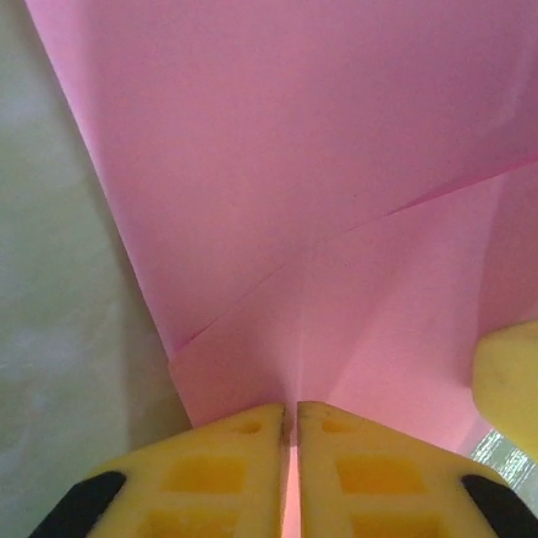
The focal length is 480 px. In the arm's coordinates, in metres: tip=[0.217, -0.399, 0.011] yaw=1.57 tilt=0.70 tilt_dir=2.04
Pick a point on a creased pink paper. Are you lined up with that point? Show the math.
Creased pink paper: at (346, 135)
Where the gripper would land if it went straight down: (290, 394)
Offset right in the picture ≈ 0.010 m
Offset up in the picture ≈ 0.051 m
Picture right, in the arm's axes = (cos(yaw), sin(yaw)) = (cos(1.57), sin(1.57)) = (0.001, 1.000)
Picture up, in the arm's axes = (-sin(yaw), cos(yaw)) = (-1.000, 0.001)
Move = offset right * picture right + offset up * picture up = 0.010 * (0.001, 1.000) + 0.051 * (-1.000, 0.001) = (-0.051, 0.010) m
Goal = tip + move = (0.217, -0.399) + (-0.051, 0.010) = (0.166, -0.389) m
Length of the move = sqrt((-0.051)^2 + 0.010^2) = 0.052 m
Lined up (within 0.02 m)? 0.052 >= 0.02, so no
